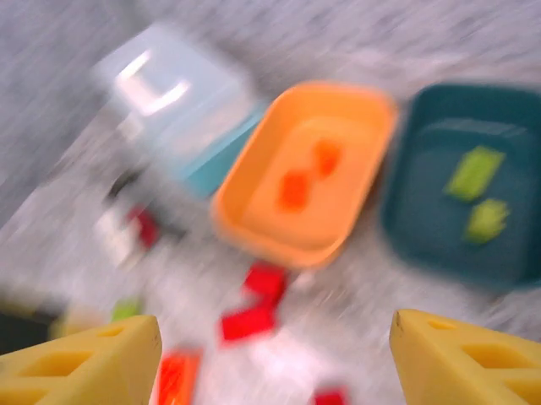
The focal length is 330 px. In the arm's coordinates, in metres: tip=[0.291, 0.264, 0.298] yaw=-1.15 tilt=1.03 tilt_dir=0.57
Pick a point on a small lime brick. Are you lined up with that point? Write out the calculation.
Small lime brick: pixel (487, 219)
Spot straight below the gripper: (345, 385)
Offset right in the picture ≈ 0.165 m
Offset up in the picture ≈ 0.142 m
Picture right, in the arm's axes = (cos(yaw), sin(yaw)) = (cos(-1.15), sin(-1.15)) = (0.408, -0.913)
Picture up, in the arm's axes = (-sin(yaw), cos(yaw)) = (0.913, 0.408)
Move = offset right × picture right + offset up × picture up = 0.165 × (0.408, -0.913) + 0.142 × (0.913, 0.408) = (0.197, -0.093) m
Goal = tip + move = (0.291, 0.264) + (0.197, -0.093) = (0.488, 0.171) m
Distance to move = √(0.197² + (-0.093)²) = 0.218 m
Lined up (within 0.02 m)? 0.218 ≥ 0.02, so no
